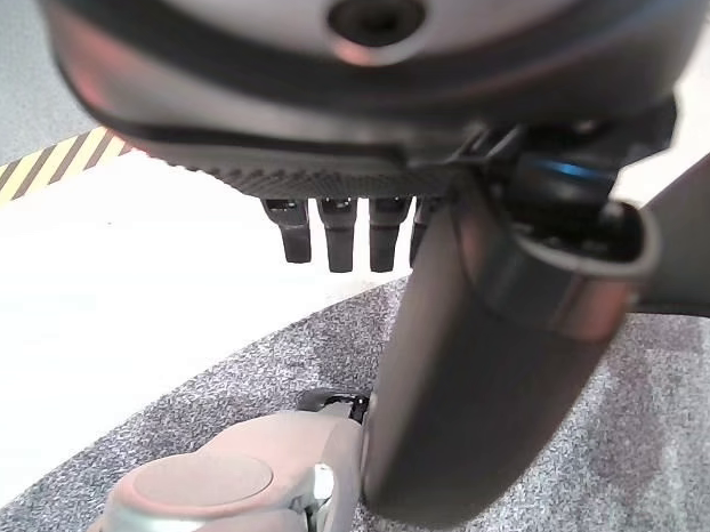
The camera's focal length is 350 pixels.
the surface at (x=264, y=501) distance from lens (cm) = 14.7
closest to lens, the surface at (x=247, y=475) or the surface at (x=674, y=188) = surface at (x=247, y=475)
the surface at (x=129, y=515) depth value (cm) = 12.0
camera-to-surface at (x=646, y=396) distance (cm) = 46.3
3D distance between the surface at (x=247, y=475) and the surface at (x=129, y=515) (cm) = 5.4
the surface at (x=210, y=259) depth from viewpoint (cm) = 52.5
